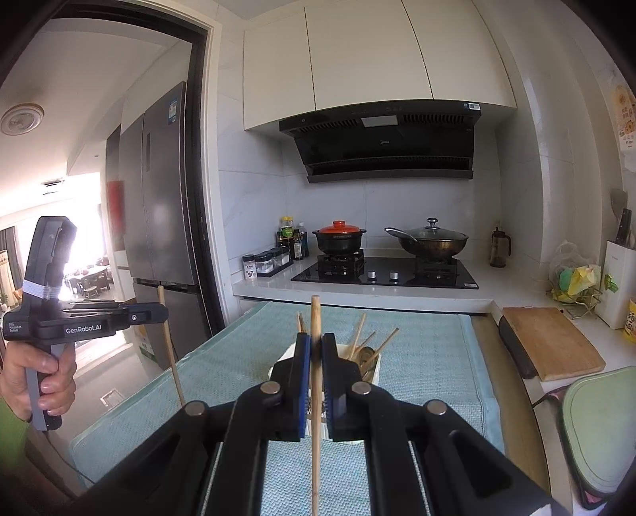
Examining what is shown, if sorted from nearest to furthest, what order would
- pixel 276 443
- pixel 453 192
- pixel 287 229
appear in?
pixel 276 443 → pixel 453 192 → pixel 287 229

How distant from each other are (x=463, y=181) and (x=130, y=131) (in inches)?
80.24

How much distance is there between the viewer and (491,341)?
1.742 feet

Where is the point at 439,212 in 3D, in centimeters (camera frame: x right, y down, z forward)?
(66.4, -32.8, 114.1)

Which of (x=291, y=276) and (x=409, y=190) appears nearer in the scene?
(x=291, y=276)

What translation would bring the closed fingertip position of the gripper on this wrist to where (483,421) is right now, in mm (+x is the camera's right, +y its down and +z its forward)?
(306, 230, 172)

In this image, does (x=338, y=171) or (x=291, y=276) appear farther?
(x=338, y=171)

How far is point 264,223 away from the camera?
1.251m

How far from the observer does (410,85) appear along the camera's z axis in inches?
27.31

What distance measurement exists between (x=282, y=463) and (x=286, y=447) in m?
0.035

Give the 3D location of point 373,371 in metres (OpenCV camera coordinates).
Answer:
(0.097, 0.160, 0.371)

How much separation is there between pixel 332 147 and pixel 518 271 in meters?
1.058

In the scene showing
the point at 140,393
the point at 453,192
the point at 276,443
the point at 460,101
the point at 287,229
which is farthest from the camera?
the point at 287,229

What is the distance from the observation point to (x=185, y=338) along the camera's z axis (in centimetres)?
123.7

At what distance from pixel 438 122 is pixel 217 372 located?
4.072 ft

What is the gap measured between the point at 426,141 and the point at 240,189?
2.939 feet

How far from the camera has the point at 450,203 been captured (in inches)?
43.44

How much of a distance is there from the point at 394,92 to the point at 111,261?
12.410ft

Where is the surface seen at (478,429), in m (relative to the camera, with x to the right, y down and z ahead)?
(0.290, 0.273, 0.291)

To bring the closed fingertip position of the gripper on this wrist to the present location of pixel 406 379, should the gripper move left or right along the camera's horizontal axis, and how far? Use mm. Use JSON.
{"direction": "right", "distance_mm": 201}

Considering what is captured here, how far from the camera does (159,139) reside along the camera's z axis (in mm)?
932

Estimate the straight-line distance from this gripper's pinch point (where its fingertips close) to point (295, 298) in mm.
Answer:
799

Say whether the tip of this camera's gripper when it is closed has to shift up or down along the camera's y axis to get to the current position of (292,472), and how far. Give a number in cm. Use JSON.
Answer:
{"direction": "down", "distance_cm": 26.8}

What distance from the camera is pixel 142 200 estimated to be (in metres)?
1.107

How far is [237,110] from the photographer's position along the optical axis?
37.08 inches

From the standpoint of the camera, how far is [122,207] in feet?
4.101
